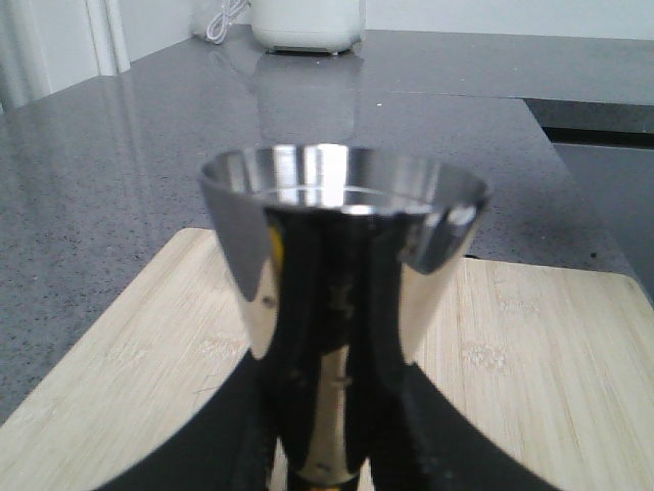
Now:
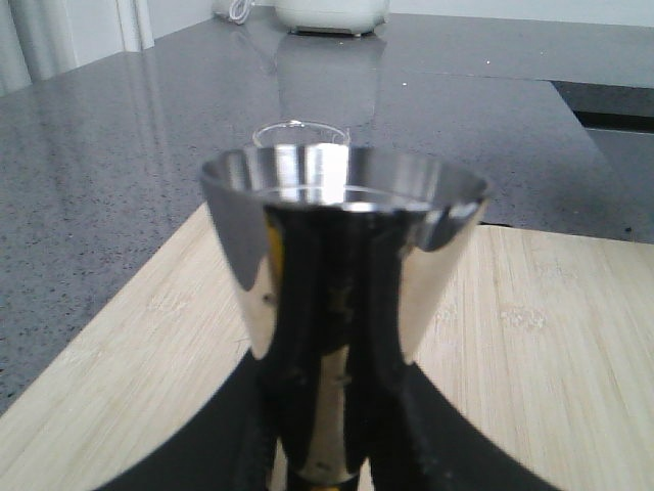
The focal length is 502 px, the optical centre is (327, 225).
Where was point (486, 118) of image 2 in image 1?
[459, 139]
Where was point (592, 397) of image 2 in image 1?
[548, 441]
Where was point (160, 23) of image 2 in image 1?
[136, 45]
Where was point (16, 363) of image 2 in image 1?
out of view
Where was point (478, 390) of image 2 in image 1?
hidden
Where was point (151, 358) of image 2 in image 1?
[107, 414]
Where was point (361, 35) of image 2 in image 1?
[338, 53]
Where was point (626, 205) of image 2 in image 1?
[593, 228]
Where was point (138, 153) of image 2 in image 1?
[108, 185]
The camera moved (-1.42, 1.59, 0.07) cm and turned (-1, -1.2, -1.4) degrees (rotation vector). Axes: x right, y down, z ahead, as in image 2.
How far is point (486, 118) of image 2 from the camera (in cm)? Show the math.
In image 1: (459, 139)
Lens distortion: small
With the camera's turn undone = (459, 139) rotated by (1, 1.2, 1.4) degrees = (473, 133)
Parallax in y = 133 − 118 = 15 px
Pixels from centre = 133 − 225 = -92 px
Depth = (focal length × move down − pixels from centre × move ahead) ÷ parallax = (502 × 1.59 − (-92) × 0.07) ÷ 15 = (798.18 − (-6.44)) ÷ 15 = 804.62 ÷ 15 = 53.6 cm
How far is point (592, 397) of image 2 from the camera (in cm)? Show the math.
In image 1: (548, 441)
Lens distortion: small
With the camera's turn undone = (548, 441) rotated by (1, 1.2, 1.4) degrees = (554, 438)
Parallax in y = 438 − 397 = 41 px
Pixels from centre = 438 − 225 = 213 px
Depth = (focal length × move down − pixels from centre × move ahead) ÷ parallax = (502 × 1.59 − 213 × 0.07) ÷ 41 = (798.18 − 14.91) ÷ 41 = 783.27 ÷ 41 = 19.1 cm
